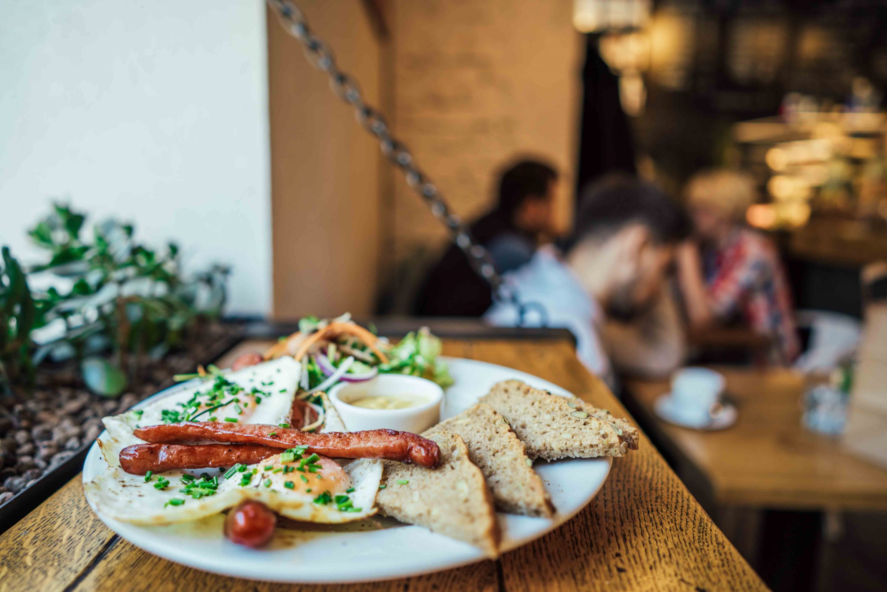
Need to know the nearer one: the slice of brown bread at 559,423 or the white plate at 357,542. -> The white plate.
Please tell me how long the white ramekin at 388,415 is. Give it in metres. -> ~0.072 metres.
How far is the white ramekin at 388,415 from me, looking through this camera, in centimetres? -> ~41.4 centimetres.
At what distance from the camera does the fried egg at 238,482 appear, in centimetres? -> ~33.5 centimetres.
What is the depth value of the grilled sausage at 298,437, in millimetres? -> ~354 millimetres.
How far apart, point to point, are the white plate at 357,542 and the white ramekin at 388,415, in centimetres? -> ~12.2 centimetres.
